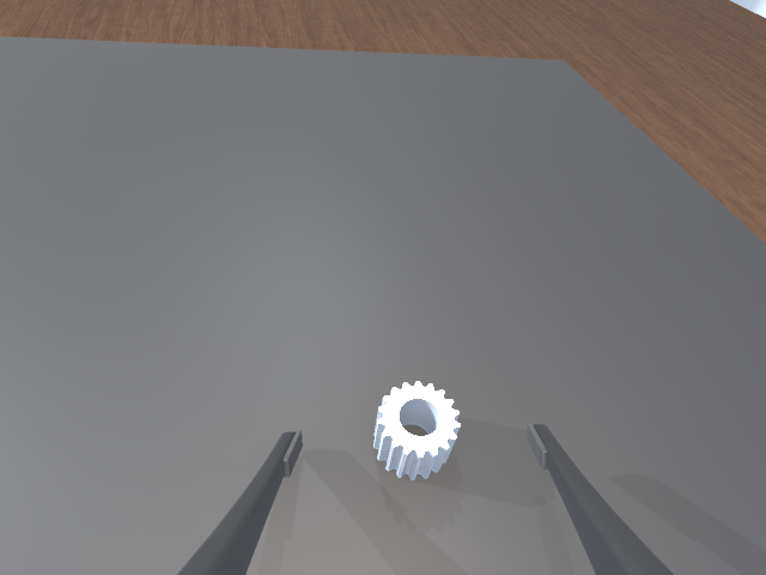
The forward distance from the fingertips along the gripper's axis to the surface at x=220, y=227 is 0.086 m.
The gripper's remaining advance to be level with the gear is 0.009 m.
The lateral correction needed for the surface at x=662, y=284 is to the right.
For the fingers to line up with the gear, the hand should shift 0.002 m to the right.
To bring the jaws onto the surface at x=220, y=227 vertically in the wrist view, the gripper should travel 0.063 m up.
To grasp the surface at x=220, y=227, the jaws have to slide left.
